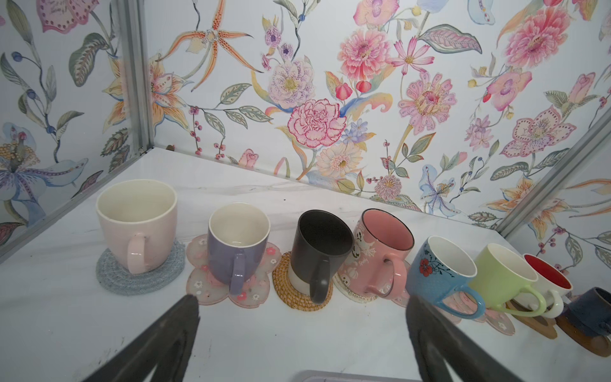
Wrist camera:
Q: I'd like the distance from the camera to the spot at column 320, row 106. Reply in plain English.
A: Roughly 577 mm.
Q: I'd like the distance from the camera to the spot at column 228, row 46. Reply in plain English.
A: Roughly 502 mm.
Q: I'd like the distance from the camera to the spot at column 507, row 163. Reply in plain English.
A: Roughly 670 mm.
Q: I'd like the distance from the camera to the spot at column 109, row 290. Reply in plain English.
A: Roughly 273 mm.
Q: I'd like the distance from the camera to the spot at column 411, row 222. Reply in plain English.
A: Roughly 624 mm.
Q: I'd like the distance from the camera to the spot at column 355, row 291. Reply in plain English.
A: Roughly 363 mm.
